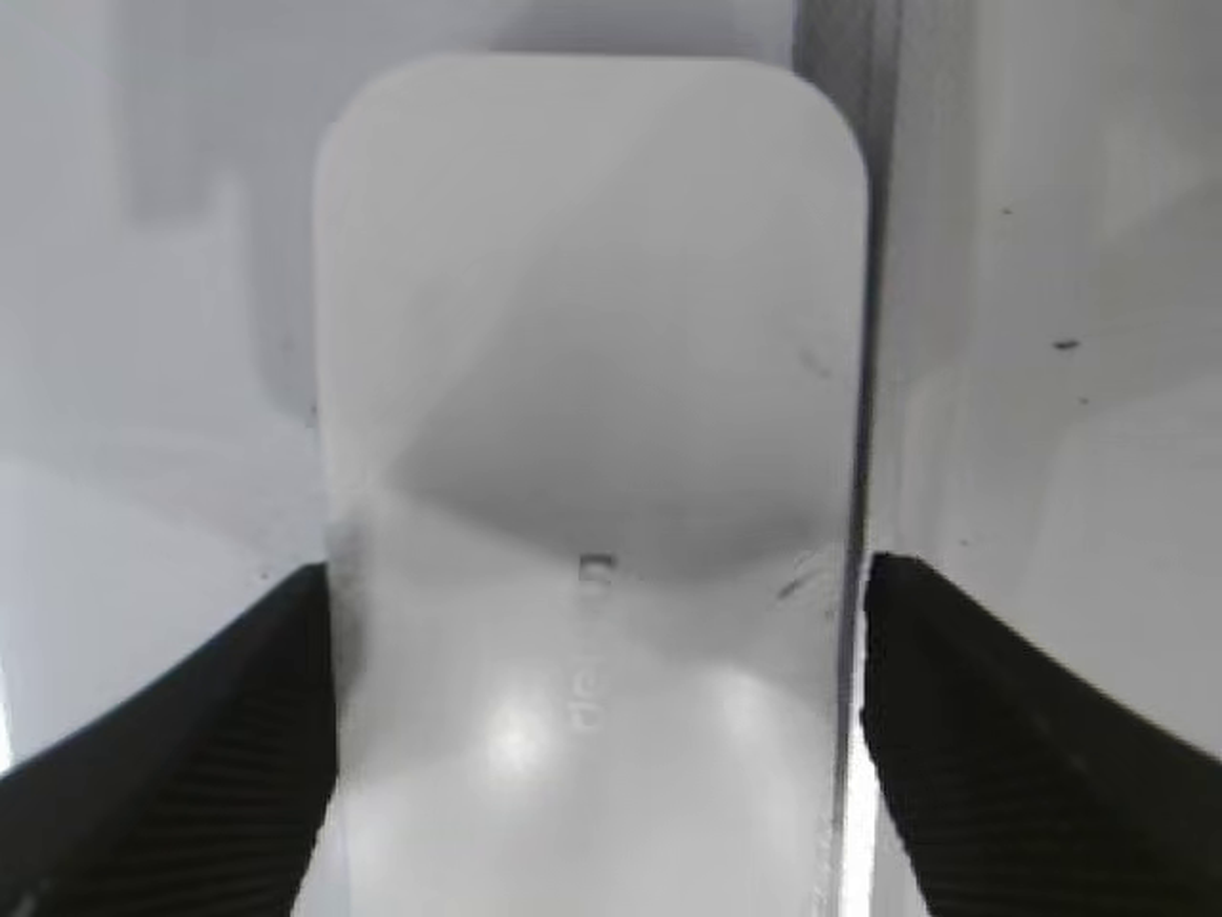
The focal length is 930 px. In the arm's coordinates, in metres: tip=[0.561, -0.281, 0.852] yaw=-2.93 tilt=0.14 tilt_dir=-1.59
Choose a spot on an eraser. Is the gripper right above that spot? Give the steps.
Eraser: at (590, 344)
Going straight down, the gripper lands at: (606, 620)
Gap right in the picture ≈ -0.002 m
Gap up in the picture ≈ 0.037 m
Picture right, in the arm's axes = (cos(yaw), sin(yaw)) = (cos(-2.93), sin(-2.93)) = (-0.978, -0.210)
Picture up, in the arm's axes = (-sin(yaw), cos(yaw)) = (0.210, -0.978)
Move = gap right × picture right + gap up × picture up = -0.002 × (-0.978, -0.210) + 0.037 × (0.210, -0.978) = (0.010, -0.036) m
Target = tip + move = (0.561, -0.281) + (0.010, -0.036) = (0.571, -0.317) m
Distance to move = √(0.010² + (-0.036)²) = 0.037 m
Lined up (within 0.02 m)? 0.037 ≥ 0.02, so no
